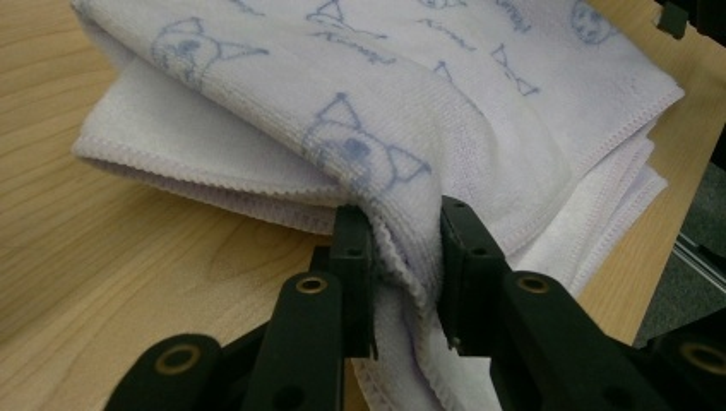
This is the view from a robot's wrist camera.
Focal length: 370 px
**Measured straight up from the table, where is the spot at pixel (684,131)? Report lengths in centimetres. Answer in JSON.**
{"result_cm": 0.0}

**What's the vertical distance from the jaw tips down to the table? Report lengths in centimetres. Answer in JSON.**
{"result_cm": 3.2}

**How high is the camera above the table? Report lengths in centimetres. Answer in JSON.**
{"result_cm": 13.1}

